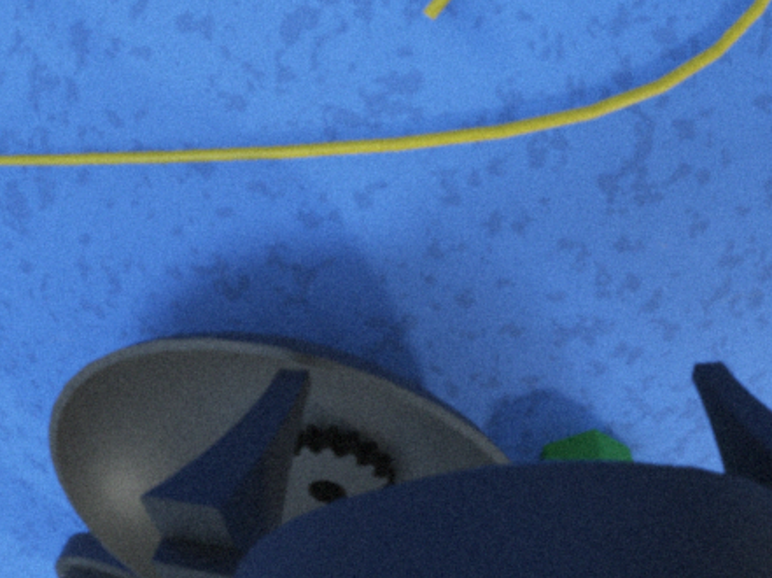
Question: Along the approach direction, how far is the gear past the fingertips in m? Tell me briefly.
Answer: 0.029m along the approach axis.

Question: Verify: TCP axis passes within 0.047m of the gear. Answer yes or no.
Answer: No.

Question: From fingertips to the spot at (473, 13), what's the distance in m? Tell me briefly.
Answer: Looks like 0.084m.

